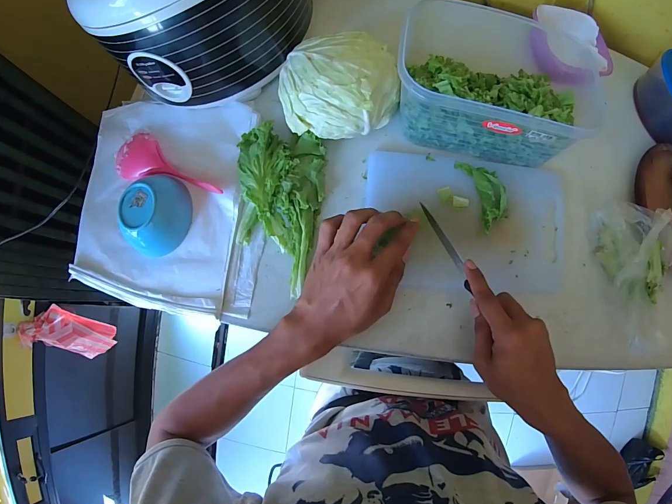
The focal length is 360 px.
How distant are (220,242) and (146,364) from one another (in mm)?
1214

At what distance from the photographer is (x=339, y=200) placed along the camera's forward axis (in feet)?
1.309

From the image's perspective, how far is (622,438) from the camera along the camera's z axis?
1.226 m

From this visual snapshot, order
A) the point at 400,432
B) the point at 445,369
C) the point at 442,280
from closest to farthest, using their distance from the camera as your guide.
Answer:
the point at 400,432, the point at 442,280, the point at 445,369

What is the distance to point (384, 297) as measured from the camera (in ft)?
1.093

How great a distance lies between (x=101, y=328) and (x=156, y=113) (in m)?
0.781

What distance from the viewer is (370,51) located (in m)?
0.340

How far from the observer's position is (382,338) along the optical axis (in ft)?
1.276

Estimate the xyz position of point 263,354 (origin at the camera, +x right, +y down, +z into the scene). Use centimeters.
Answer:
(-7.1, 10.1, 33.8)

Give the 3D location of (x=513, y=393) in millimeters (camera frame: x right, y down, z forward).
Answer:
(161, 133, 285)

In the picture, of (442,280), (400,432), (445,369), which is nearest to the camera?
(400,432)

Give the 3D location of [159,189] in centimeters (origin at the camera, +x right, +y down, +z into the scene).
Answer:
(-20.4, -7.0, 37.6)

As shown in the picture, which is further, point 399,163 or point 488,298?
point 399,163

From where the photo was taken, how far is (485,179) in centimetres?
37.7

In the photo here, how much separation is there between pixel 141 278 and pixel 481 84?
47.0cm

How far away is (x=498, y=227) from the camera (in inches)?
14.81

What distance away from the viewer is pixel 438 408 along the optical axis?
1.187ft

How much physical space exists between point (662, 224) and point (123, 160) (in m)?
0.671

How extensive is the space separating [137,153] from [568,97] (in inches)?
21.07

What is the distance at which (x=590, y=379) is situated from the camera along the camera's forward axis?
4.135ft

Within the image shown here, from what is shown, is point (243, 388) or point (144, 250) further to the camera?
point (144, 250)

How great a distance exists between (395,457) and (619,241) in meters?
0.349
